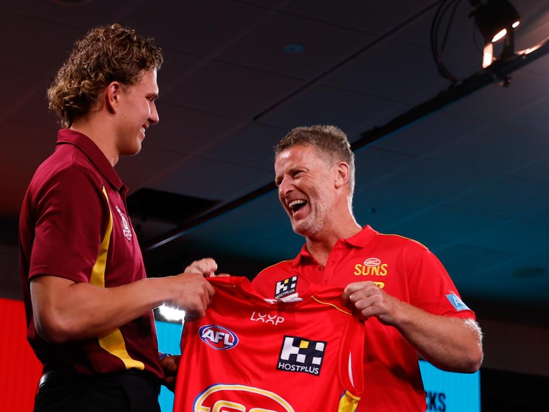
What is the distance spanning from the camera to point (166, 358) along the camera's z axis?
245 cm

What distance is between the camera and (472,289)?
33.9 ft

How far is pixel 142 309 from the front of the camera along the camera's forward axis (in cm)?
178

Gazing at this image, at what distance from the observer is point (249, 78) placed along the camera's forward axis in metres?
5.66

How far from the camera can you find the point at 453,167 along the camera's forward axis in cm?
696

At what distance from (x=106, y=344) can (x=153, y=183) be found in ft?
19.2

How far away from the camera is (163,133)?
6515 millimetres

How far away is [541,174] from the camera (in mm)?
7002

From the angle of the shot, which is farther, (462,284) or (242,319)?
(462,284)

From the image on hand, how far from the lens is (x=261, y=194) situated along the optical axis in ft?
23.8

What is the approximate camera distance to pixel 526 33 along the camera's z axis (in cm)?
521

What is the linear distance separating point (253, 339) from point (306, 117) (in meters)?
3.89

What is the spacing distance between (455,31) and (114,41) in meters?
3.42

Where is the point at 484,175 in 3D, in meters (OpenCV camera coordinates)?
(1.70, -0.25, 7.07)

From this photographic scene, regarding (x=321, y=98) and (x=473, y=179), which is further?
(x=473, y=179)

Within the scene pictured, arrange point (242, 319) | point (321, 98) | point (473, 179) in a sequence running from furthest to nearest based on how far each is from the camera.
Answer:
point (473, 179)
point (321, 98)
point (242, 319)

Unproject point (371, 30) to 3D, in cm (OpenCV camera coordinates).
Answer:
(56, -102, 506)

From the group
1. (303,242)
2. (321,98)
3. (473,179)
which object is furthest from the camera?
(303,242)

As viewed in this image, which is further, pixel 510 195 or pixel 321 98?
pixel 510 195

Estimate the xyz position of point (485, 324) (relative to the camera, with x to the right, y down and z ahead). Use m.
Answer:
(2.68, 1.50, 11.05)

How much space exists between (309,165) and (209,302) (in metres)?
0.96

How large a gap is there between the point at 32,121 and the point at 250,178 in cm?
192

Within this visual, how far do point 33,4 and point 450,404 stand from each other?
19.4ft
